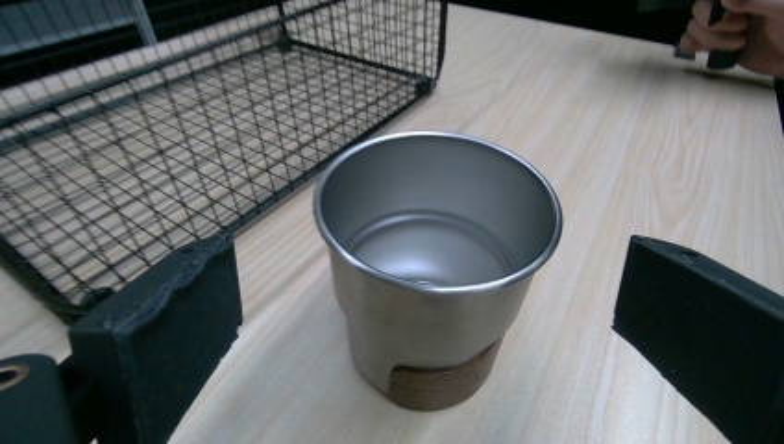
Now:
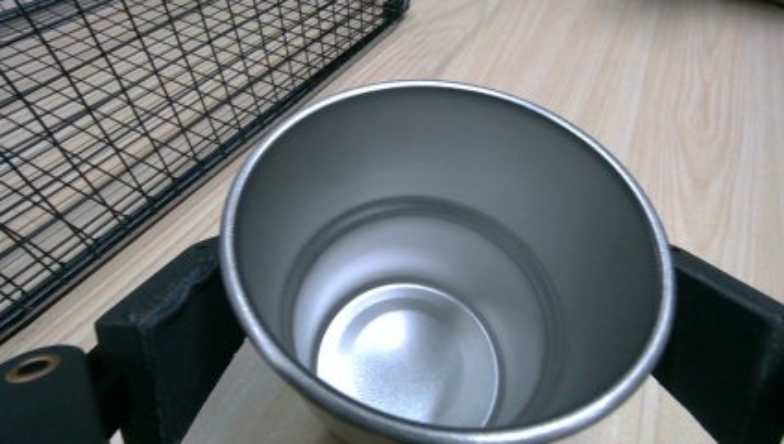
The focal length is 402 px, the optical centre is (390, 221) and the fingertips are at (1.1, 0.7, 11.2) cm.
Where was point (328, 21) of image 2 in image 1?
[372, 96]
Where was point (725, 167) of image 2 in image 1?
[692, 211]
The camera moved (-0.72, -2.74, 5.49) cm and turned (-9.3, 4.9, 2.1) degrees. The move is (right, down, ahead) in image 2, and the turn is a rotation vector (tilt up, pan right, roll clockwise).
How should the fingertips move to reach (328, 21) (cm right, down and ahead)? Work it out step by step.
In image 1: (372, 96)
Lens distortion: small
With the camera's turn undone = (372, 96) rotated by (9.3, -4.9, -2.1) degrees = (329, 20)
Shift in x = 329 − 328 = 1 px, too small to triangulate
Depth ≈ 26.4 cm
Right of the camera = (x − centre x) × depth / focal length = (328 − 390) × 26.4 / 402 = -4.1 cm
Down from the camera = (y − centre y) × depth / focal length = (21 − 221) × 26.4 / 402 = -13.1 cm
Offset = (right, down, depth) − fingertips = (-4.1, -13.1, 26.4) − (1.1, 0.7, 11.2) = (-5.2, -13.8, 15.2) cm
Would closing now pinch that exact spot? no
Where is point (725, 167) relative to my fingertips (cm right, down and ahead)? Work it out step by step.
In image 1: (692, 211)
Lens distortion: small
With the camera's turn undone = (692, 211) rotated by (9.3, -4.9, -2.1) degrees = (645, 137)
Shift in x = 645 − 725 = -80 px
Pixels from centre = 645 − 390 = 255 px
Depth = (focal length × move right − pixels from centre × move ahead) / shift = (402 × (-0.72) − 255 × 5.49) / (-80) = (-289.44 − 1399.95) / (-80) = -1689.39 / (-80) = 21.1 cm
Right of the camera ≈ 17.9 cm
Down from the camera ≈ -2.9 cm
Offset = (right, down, depth) − fingertips = (17.9, -2.9, 21.1) − (1.1, 0.7, 11.2) = (16.8, -3.6, 9.9) cm
Would closing now pinch that exact spot? no
